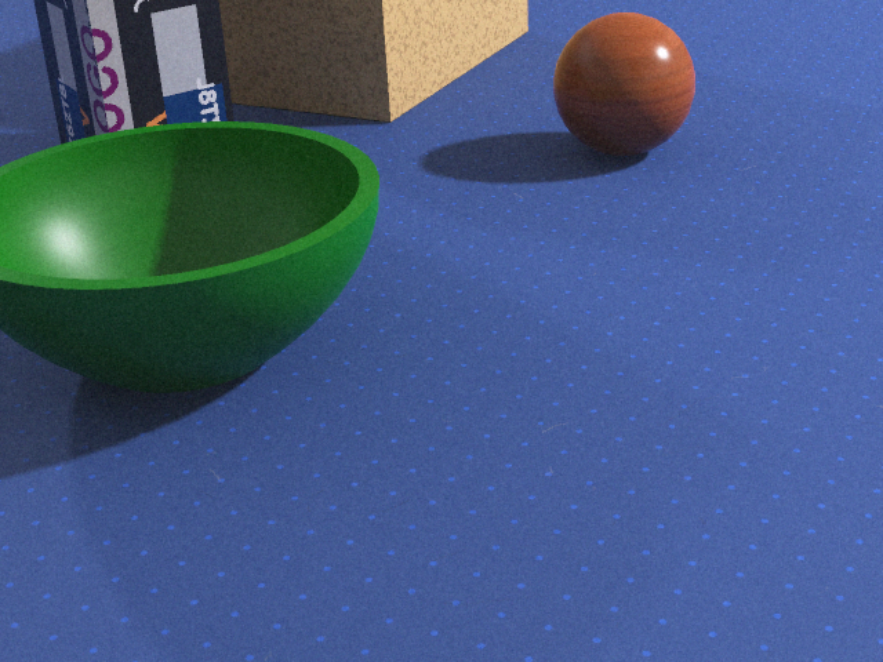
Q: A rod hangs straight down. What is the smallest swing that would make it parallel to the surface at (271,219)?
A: About 36°.
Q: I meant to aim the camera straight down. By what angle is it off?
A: About 62°.
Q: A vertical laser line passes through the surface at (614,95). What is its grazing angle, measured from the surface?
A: About 10°.
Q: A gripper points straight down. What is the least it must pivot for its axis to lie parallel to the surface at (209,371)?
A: About 45°.
